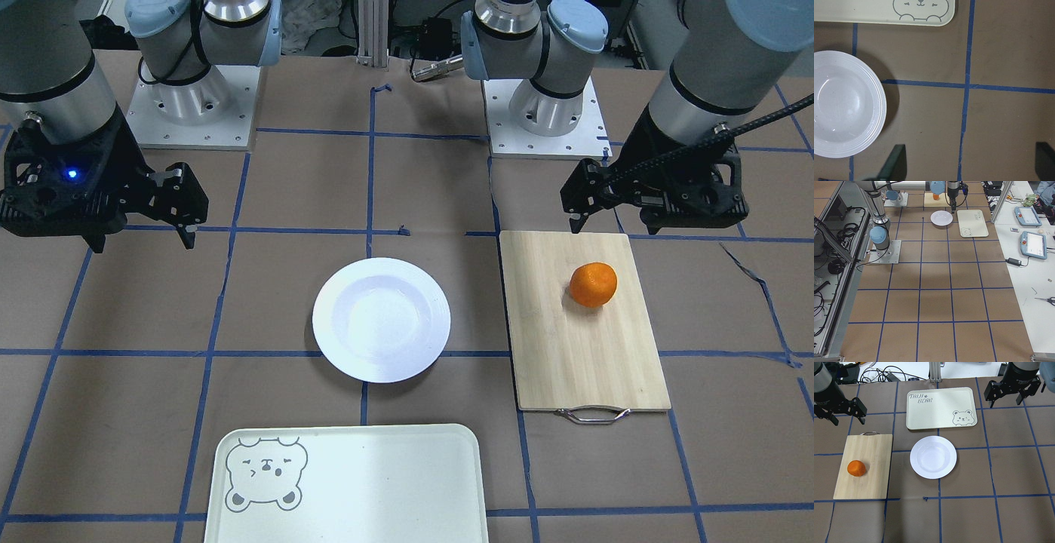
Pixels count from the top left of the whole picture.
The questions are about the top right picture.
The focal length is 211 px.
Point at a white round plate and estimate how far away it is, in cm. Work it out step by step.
Position in the image: (838, 117)
Opposite edges: (846, 53), (846, 157)
Size in pixels = 157 - 53 = 104 px
Actual size ~ 21.8 cm
Depth = focal length * actual size / size in pixels = 211 * 21.8 / 104 = 44.2 cm
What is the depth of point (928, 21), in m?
0.44
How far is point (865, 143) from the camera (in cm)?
44.4
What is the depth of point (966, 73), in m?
0.46
